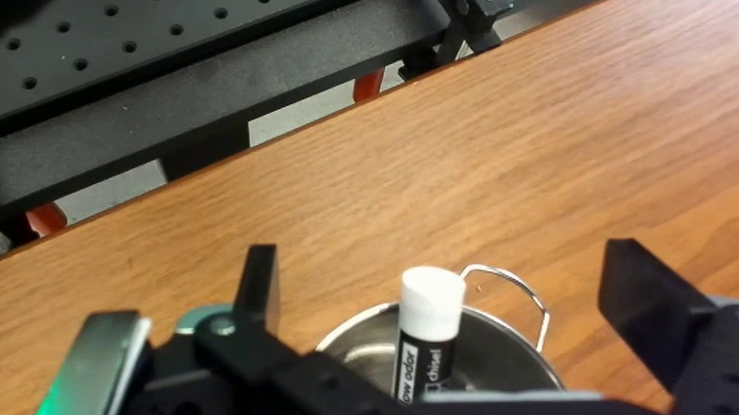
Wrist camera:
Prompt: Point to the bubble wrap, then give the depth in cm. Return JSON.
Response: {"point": null, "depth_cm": null}

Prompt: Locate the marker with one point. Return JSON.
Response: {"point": [428, 339]}

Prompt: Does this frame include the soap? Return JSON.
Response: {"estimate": false}

